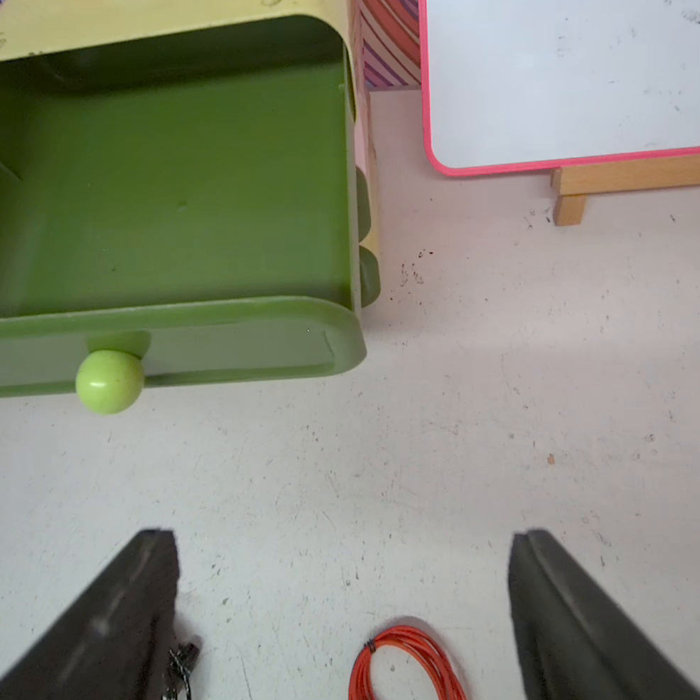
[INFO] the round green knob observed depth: 7 inches
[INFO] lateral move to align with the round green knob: left 4 inches
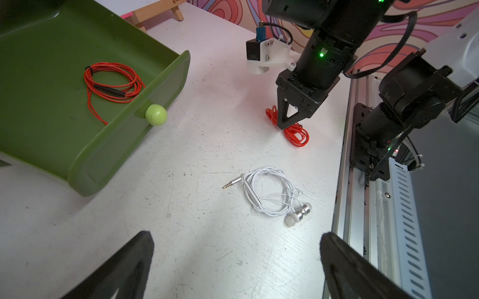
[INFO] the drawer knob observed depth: 7 inches
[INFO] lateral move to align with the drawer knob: left 4 inches
